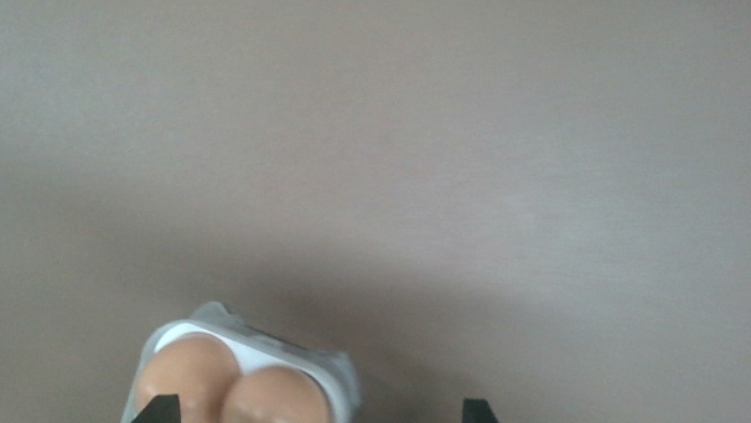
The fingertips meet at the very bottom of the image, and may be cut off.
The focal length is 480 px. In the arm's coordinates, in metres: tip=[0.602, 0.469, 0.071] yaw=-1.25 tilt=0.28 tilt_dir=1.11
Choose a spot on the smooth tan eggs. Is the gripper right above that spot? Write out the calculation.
Smooth tan eggs: at (274, 414)
Spot straight below the gripper: (365, 367)
Gap right in the image ≈ -0.026 m
Gap up in the image ≈ -0.009 m
Image right, in the arm's axes = (cos(yaw), sin(yaw)) = (cos(-1.25), sin(-1.25)) = (0.315, -0.949)
Image up, in the arm's axes = (-sin(yaw), cos(yaw)) = (0.949, 0.315)
Move = gap right × image right + gap up × image up = -0.026 × (0.315, -0.949) + (-0.009) × (0.949, 0.315) = (-0.017, 0.022) m
Target = tip + move = (0.602, 0.469) + (-0.017, 0.022) = (0.585, 0.491) m
Distance to move = √((-0.017)² + 0.022²) = 0.028 m
Lined up (within 0.02 m)? 0.028 ≥ 0.02, so no
